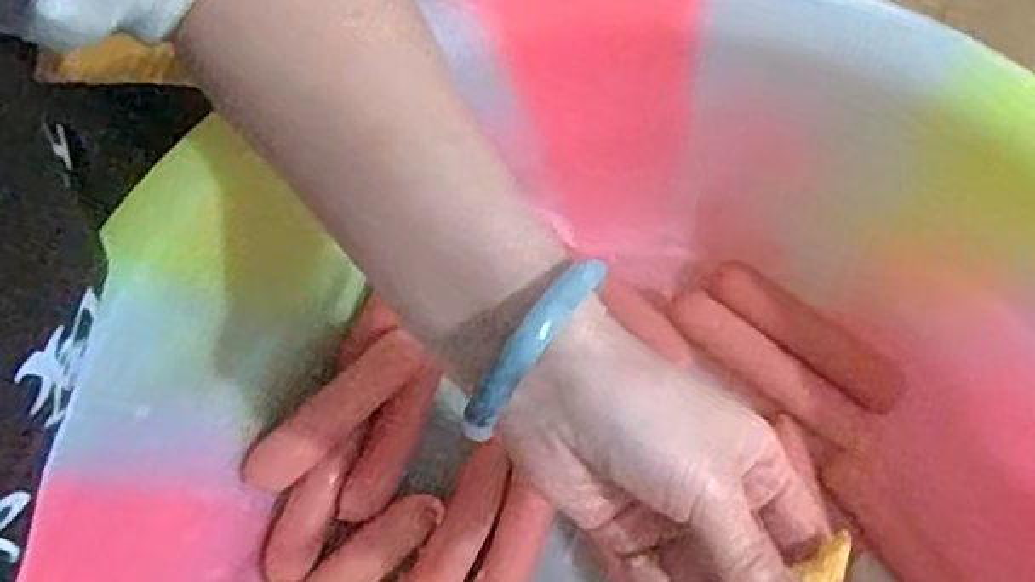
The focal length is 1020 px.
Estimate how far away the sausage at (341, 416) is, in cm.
47.4
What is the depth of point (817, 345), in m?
0.448
